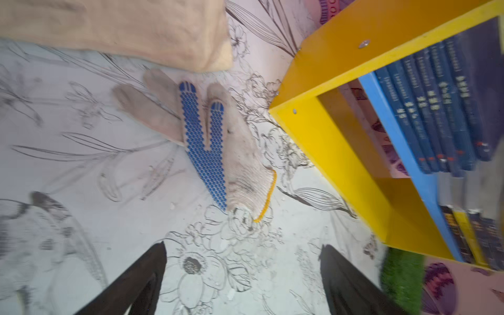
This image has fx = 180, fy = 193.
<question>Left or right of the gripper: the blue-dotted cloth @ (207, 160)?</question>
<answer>Left</answer>
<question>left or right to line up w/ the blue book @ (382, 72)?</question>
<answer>Right</answer>
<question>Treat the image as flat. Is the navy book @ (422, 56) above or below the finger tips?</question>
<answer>Above</answer>
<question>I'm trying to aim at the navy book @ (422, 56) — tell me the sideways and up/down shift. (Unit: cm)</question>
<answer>Right 17.7 centimetres / up 9.0 centimetres</answer>
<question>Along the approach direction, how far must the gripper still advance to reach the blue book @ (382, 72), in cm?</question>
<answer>Around 13.4 centimetres</answer>
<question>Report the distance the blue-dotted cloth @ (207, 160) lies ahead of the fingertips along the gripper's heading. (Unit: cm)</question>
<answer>Around 12.4 centimetres</answer>
